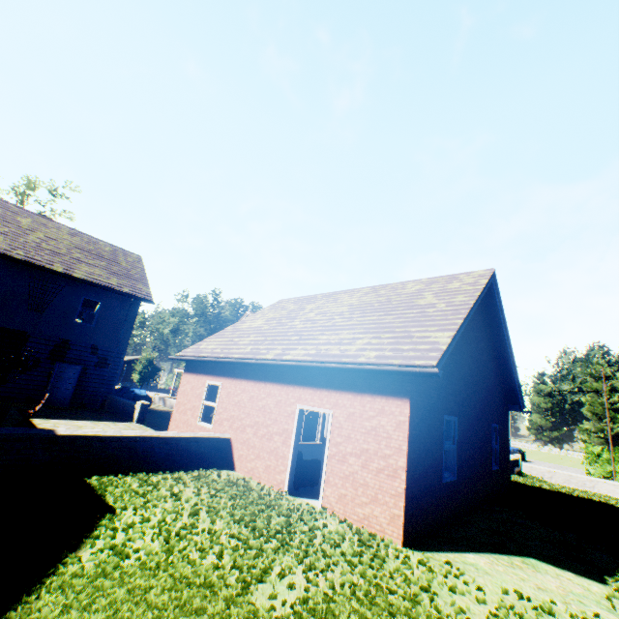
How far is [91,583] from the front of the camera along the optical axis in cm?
345

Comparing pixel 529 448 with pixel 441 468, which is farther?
pixel 529 448

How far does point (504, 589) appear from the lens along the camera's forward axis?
4660mm

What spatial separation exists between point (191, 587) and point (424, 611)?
2.90 metres

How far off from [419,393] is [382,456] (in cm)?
159

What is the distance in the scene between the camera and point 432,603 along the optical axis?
4027 millimetres

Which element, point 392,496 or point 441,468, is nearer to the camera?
point 392,496

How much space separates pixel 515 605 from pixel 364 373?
4.39 meters

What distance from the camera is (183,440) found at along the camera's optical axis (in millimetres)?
8891

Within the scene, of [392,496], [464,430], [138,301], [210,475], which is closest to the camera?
[392,496]

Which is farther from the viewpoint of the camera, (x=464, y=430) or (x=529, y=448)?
(x=529, y=448)

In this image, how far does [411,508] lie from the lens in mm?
6281

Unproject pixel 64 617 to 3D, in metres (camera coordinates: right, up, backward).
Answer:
(-2.33, -2.93, -2.94)

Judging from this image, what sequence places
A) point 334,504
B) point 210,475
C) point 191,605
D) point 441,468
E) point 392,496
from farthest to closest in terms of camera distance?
point 210,475 → point 441,468 → point 334,504 → point 392,496 → point 191,605

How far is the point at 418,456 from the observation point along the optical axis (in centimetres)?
670

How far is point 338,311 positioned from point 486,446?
22.7 feet

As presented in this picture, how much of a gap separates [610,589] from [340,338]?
703cm

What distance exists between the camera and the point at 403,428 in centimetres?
649

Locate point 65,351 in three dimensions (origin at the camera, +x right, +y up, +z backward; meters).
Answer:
(-13.43, -2.31, -17.02)

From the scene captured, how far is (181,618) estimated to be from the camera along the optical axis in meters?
3.14

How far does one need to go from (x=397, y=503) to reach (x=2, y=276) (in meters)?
20.2

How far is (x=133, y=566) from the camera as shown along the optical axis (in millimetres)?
3844

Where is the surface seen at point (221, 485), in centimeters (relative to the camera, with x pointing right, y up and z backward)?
(-218, -432, -762)
